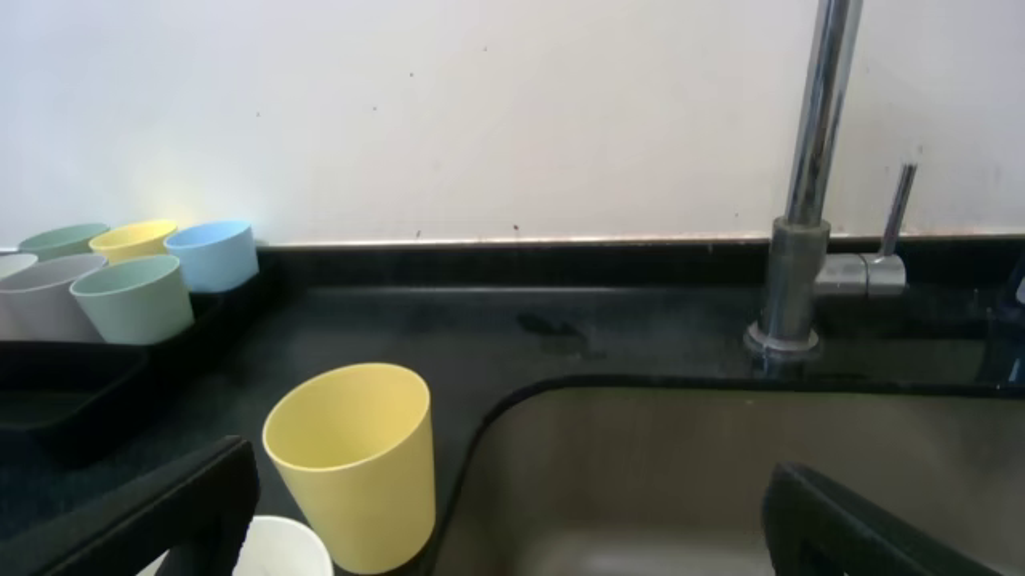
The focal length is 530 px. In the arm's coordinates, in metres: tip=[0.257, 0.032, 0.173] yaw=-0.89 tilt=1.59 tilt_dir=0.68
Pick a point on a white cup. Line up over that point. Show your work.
White cup: at (282, 549)
Spot straight below the gripper: below the image
Offset right in the image ≈ -0.123 m
Offset up in the image ≈ 0.087 m
Image right, in the arm's axes = (cos(yaw), sin(yaw)) = (cos(-0.89), sin(-0.89)) = (0.629, -0.777)
Image up, in the arm's axes = (-sin(yaw), cos(yaw)) = (0.777, 0.629)
Move = offset right * image right + offset up * image up = -0.123 * (0.629, -0.777) + 0.087 * (0.777, 0.629) = (-0.010, 0.150) m
Target = tip + move = (0.257, 0.032) + (-0.010, 0.150) = (0.247, 0.182) m
Distance to move = sqrt((-0.010)^2 + 0.150^2) = 0.150 m
Lined up already (within 0.02 m)? 0.150 >= 0.02, so no
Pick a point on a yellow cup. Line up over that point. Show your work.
Yellow cup: at (346, 426)
Spot straight below the gripper: below the image
Offset right in the image ≈ -0.101 m
Offset up in the image ≈ 0.140 m
Image right, in the arm's axes = (cos(yaw), sin(yaw)) = (cos(-0.89), sin(-0.89)) = (0.629, -0.777)
Image up, in the arm's axes = (-sin(yaw), cos(yaw)) = (0.777, 0.629)
Move = offset right * image right + offset up * image up = -0.101 * (0.629, -0.777) + 0.140 * (0.777, 0.629) = (0.045, 0.167) m
Target = tip + move = (0.257, 0.032) + (0.045, 0.167) = (0.302, 0.199) m
Distance to move = sqrt(0.045^2 + 0.167^2) = 0.173 m
Lined up already (within 0.02 m)? 0.173 >= 0.02, so no
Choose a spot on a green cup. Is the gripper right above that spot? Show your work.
Green cup: at (133, 295)
Spot straight below the gripper: below the image
Offset right in the image ≈ -0.300 m
Offset up in the image ≈ 0.271 m
Image right, in the arm's axes = (cos(yaw), sin(yaw)) = (cos(-0.89), sin(-0.89)) = (0.629, -0.777)
Image up, in the arm's axes = (-sin(yaw), cos(yaw)) = (0.777, 0.629)
Move = offset right * image right + offset up * image up = -0.300 * (0.629, -0.777) + 0.271 * (0.777, 0.629) = (0.022, 0.404) m
Target = tip + move = (0.257, 0.032) + (0.022, 0.404) = (0.279, 0.436) m
Distance to move = sqrt(0.022^2 + 0.404^2) = 0.405 m
Lined up (within 0.02 m)? 0.405 >= 0.02, so no
